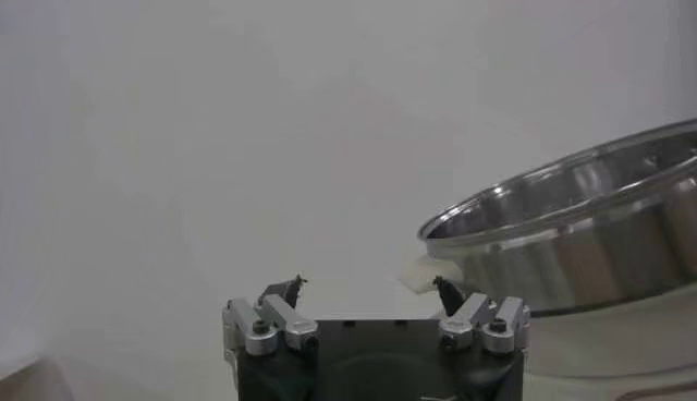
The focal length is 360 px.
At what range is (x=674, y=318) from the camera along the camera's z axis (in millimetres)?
225

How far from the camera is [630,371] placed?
244 mm

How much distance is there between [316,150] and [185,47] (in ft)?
0.917

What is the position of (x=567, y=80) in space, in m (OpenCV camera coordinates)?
(0.421, -0.236, 0.687)

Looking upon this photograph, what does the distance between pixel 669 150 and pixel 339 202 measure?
1.490 ft

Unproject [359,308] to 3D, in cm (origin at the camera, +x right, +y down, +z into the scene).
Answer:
(1.8, 19.7, 66.1)

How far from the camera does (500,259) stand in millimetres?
271

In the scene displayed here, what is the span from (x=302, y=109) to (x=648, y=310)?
54.3 centimetres

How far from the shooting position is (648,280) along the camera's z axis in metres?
0.224

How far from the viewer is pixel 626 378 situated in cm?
24.6

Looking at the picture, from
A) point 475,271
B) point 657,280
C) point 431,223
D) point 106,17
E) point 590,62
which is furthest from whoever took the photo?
point 590,62

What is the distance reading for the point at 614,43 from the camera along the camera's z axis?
2.285ft

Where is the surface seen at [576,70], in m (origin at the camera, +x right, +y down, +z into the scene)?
(0.440, -0.255, 0.689)

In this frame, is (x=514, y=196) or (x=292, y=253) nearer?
(x=514, y=196)

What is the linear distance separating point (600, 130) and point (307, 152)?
0.573 metres

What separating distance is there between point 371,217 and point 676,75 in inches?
26.78

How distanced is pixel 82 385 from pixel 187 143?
0.465 metres

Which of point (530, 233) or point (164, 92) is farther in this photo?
point (164, 92)

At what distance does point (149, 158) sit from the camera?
0.607m

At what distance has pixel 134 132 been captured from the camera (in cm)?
60.1

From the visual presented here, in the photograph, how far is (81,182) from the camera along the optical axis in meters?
0.596

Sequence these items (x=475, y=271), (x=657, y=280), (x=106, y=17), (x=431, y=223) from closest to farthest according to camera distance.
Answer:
1. (x=657, y=280)
2. (x=475, y=271)
3. (x=431, y=223)
4. (x=106, y=17)

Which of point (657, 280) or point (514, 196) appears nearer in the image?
point (657, 280)
